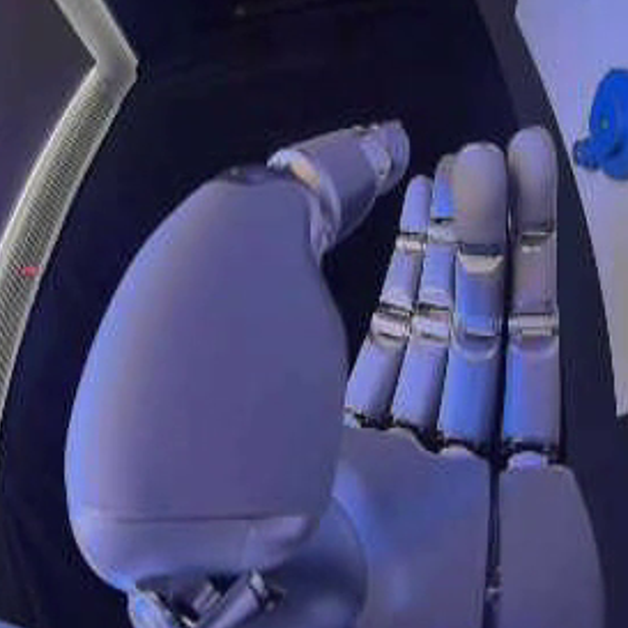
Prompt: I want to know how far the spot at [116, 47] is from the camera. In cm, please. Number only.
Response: 112.9

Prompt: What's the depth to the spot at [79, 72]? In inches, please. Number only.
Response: 40.3

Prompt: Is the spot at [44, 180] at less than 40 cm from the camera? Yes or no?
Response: no

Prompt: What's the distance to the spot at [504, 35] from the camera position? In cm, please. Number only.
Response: 30.0

